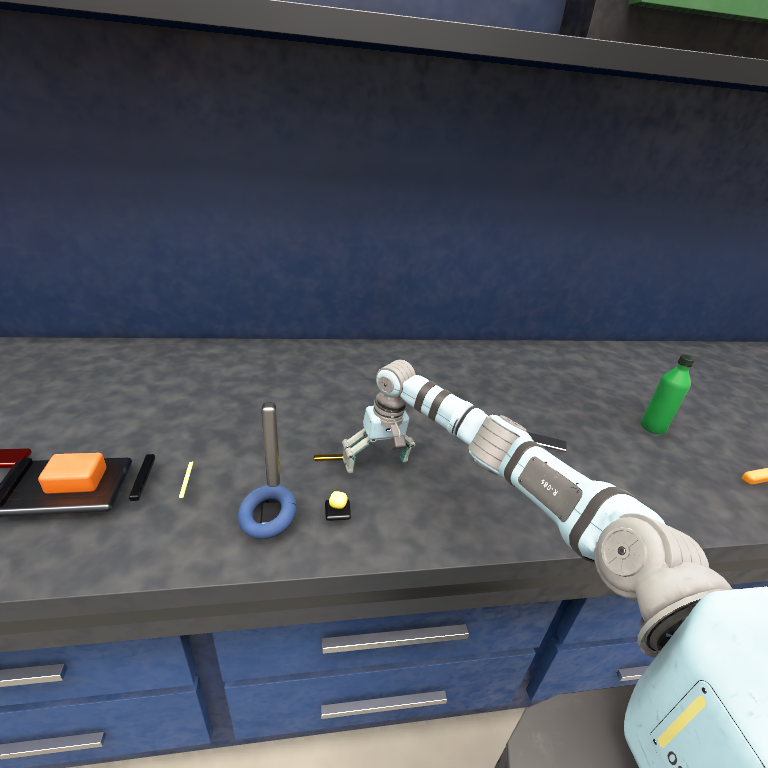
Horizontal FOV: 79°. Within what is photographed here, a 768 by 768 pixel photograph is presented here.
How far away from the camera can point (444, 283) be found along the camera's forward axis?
1485 millimetres

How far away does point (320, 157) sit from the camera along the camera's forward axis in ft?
4.052

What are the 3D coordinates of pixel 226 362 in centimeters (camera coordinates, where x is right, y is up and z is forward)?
(-46.3, 6.3, 136.4)

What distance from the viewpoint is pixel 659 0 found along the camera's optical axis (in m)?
0.974

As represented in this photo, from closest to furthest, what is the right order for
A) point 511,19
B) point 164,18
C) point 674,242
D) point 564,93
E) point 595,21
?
point 164,18 < point 595,21 < point 511,19 < point 564,93 < point 674,242

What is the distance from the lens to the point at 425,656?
110.0cm

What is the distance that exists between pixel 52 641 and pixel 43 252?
99.8cm

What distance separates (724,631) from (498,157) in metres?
1.233

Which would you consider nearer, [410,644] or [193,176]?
[410,644]

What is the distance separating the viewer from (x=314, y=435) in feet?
3.672

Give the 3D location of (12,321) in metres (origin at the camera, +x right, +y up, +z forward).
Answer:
(-1.087, 0.183, 1.357)

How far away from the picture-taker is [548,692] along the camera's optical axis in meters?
1.315

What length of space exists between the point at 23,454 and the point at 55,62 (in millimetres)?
881

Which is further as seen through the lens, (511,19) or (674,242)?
(674,242)

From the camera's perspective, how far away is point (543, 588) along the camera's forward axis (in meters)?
0.923

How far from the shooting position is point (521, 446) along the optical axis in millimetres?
716

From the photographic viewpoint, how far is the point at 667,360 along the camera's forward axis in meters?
1.609

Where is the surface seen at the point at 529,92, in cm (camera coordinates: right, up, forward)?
(38.3, 76.7, 122.0)

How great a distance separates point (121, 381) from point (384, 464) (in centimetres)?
75.2

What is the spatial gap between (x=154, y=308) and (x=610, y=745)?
1.436m

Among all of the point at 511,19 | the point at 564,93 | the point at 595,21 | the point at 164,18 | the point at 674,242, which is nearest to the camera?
the point at 164,18

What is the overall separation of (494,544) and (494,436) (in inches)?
10.48

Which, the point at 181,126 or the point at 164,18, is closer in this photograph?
the point at 164,18
